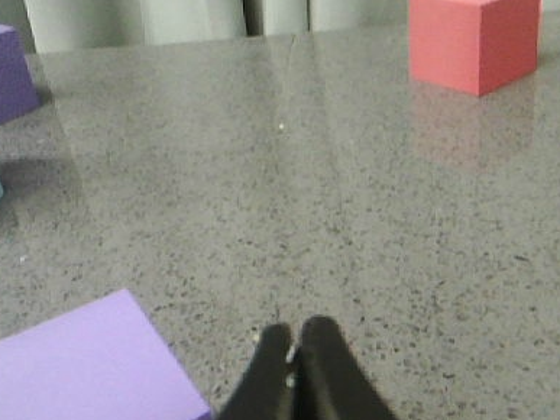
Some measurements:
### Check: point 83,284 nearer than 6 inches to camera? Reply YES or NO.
NO

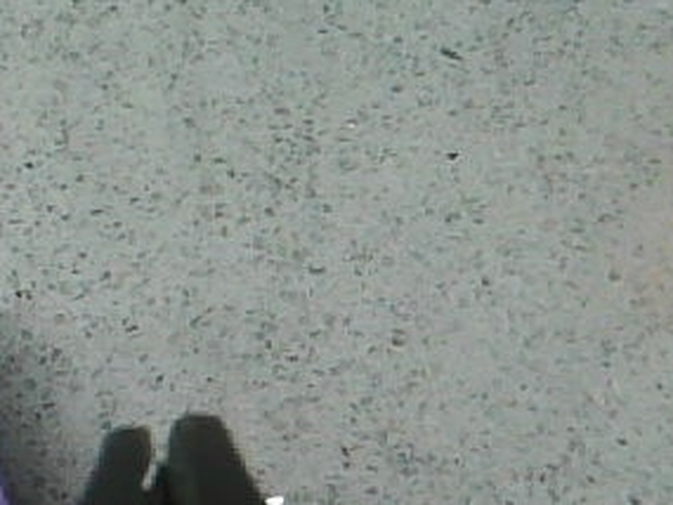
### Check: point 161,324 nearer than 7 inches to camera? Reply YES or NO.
NO

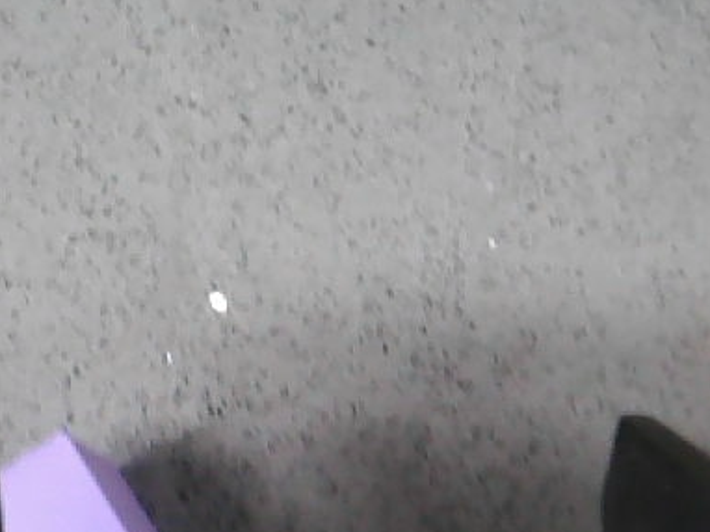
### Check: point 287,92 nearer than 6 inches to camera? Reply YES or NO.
NO

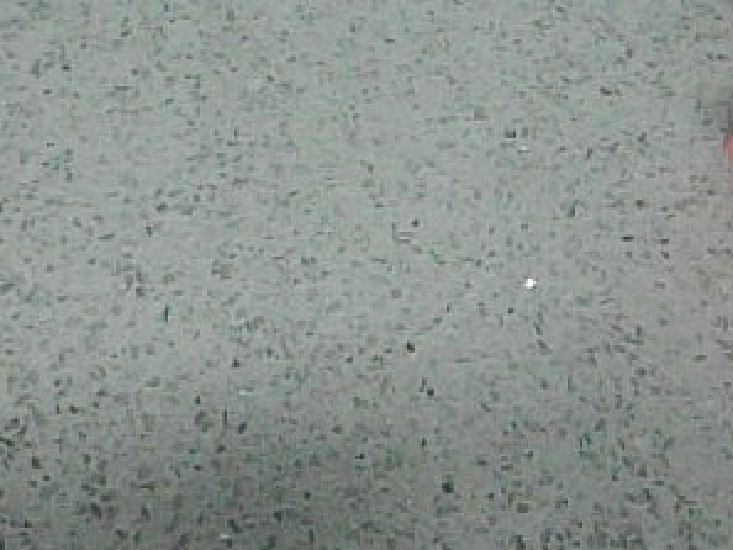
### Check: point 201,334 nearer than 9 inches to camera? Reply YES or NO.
NO

